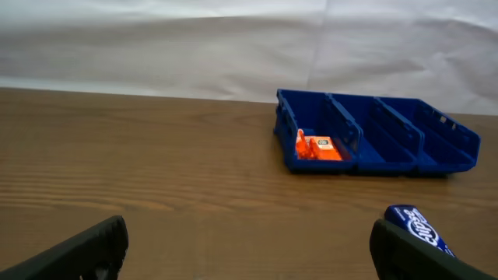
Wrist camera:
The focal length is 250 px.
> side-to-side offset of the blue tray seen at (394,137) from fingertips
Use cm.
23.7 to the right
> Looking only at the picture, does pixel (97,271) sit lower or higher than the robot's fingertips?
lower
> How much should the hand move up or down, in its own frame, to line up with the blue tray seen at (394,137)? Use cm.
11.2 down
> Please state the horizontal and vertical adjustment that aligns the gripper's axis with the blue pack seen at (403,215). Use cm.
18.4 to the right, then 14.4 down
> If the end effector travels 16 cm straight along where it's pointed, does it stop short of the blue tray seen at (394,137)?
yes
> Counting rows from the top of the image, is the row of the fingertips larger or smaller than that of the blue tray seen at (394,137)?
larger
